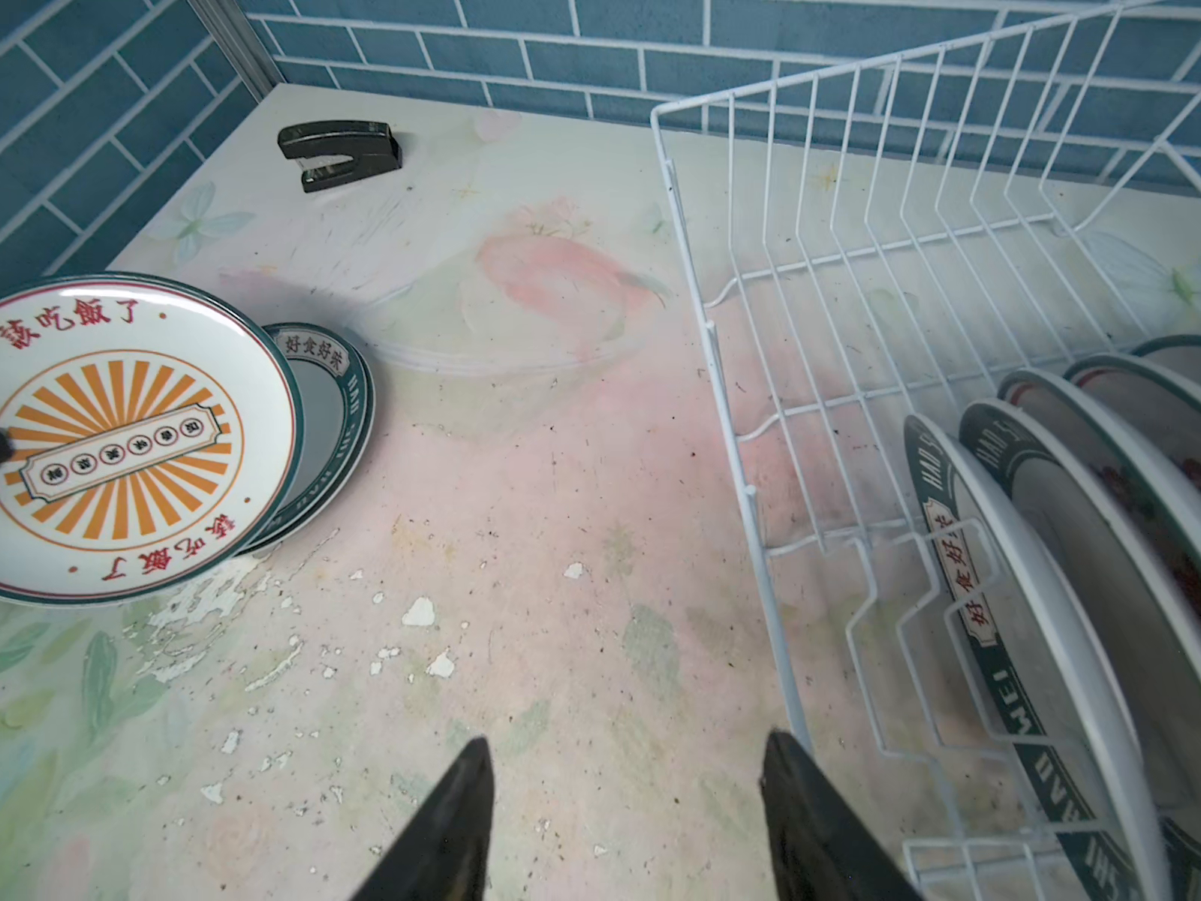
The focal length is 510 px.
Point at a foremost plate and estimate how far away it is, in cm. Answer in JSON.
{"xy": [141, 396], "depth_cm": 30.3}
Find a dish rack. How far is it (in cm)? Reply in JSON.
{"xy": [882, 211], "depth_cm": 41.1}
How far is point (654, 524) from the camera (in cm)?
32.7
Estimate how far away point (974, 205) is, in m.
0.402
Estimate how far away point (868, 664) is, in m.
0.279
